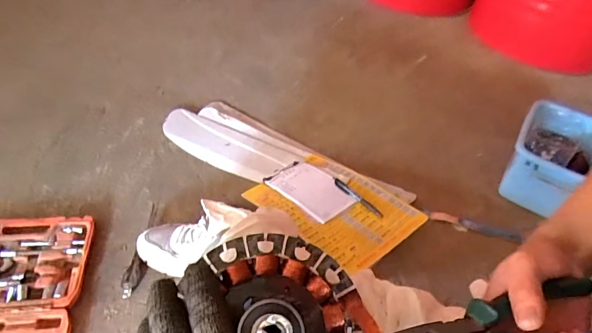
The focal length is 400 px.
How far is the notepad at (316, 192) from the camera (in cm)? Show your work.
Edge pixels: (263, 180), (357, 200)
Actual span ≈ 19.9 cm
Apparent span = √((357 − 263)² + (200 − 180)²) = 96 px
Distance = focal length × actual span ÷ apparent span = 400 × 19.9 ÷ 96 = 82.9 cm
